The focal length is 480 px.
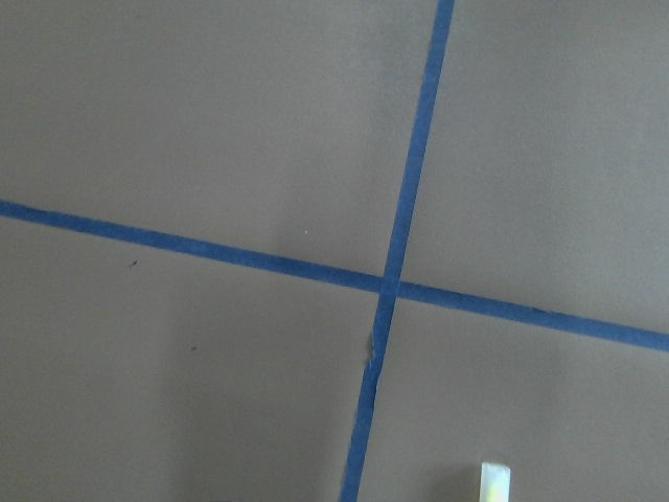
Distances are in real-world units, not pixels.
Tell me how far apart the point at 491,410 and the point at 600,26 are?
24.5cm

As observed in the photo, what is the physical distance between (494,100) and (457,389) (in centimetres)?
17.8

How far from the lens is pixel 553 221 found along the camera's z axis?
292 mm

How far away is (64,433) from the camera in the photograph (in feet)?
0.977

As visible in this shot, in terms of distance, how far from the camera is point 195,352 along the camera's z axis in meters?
0.297

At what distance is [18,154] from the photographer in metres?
0.315

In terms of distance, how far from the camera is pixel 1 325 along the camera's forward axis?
306 mm

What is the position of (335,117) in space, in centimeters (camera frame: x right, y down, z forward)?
(0.0, -8.3, 30.5)

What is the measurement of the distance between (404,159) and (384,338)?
0.111m

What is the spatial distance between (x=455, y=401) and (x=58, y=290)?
0.255 m

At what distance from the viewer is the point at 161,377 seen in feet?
0.975

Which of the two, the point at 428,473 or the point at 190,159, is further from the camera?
the point at 190,159

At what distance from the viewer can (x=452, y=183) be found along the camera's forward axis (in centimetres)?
29.7

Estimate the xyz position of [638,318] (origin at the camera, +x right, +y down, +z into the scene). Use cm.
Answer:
(17.9, 4.1, 28.5)

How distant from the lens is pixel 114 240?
12.05 inches

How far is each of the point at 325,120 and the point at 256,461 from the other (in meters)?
0.213

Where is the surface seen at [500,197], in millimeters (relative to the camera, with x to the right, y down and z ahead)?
(100, -32, 295)

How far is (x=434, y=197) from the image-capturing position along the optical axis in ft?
0.975

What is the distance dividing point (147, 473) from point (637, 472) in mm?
288
